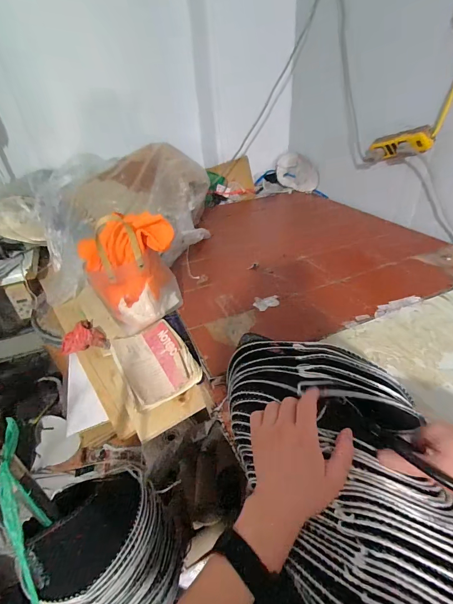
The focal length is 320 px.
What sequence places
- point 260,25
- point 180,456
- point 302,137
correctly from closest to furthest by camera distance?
point 180,456, point 260,25, point 302,137

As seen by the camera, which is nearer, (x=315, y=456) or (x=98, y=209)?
(x=315, y=456)

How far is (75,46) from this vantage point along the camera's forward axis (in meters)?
1.221

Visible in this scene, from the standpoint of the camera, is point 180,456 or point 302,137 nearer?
point 180,456

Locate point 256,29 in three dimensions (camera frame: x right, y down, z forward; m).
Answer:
(0.107, -0.983, 1.147)

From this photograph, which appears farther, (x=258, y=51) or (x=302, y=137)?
(x=302, y=137)

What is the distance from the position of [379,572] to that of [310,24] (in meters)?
1.539

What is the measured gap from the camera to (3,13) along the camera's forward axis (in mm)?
1028

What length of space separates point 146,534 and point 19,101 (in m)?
1.367

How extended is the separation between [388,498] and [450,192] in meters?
0.882

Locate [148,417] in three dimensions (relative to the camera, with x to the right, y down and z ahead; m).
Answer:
(-0.138, 0.204, 0.562)

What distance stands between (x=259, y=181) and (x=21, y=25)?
100.3cm

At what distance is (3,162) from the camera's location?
119.4 centimetres

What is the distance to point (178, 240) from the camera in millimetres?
951

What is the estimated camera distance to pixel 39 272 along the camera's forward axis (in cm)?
101.3

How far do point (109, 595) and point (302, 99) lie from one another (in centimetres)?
157.2

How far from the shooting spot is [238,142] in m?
1.315

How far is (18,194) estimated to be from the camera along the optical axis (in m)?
1.035

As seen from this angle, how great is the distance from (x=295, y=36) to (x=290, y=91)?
0.174 meters

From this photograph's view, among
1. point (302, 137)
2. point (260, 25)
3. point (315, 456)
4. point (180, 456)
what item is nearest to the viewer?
point (315, 456)

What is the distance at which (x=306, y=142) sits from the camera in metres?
1.376

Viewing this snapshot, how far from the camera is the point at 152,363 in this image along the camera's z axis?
0.651 meters

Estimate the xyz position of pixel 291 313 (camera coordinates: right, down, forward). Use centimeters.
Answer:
(14.2, 2.5, 69.8)
